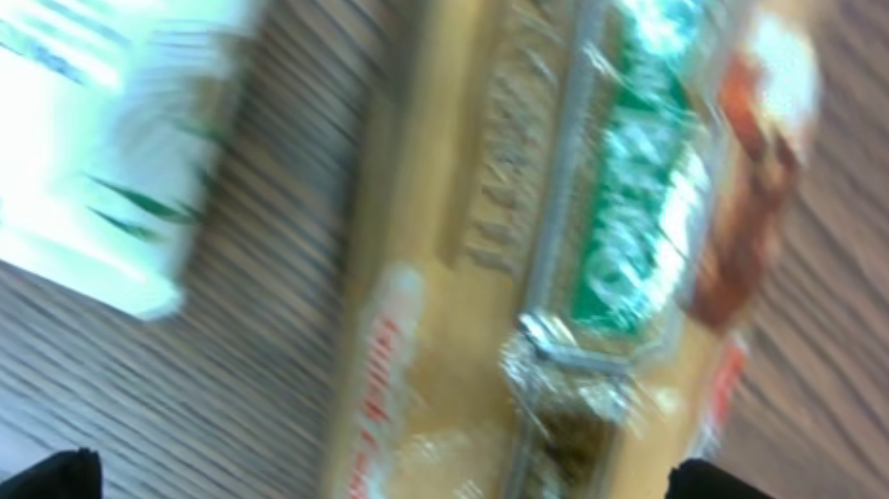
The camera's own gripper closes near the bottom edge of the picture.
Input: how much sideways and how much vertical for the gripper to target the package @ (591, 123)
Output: Right: 3.3 cm, then up: 5.0 cm.
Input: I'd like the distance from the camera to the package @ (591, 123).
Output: About 10.0 cm.
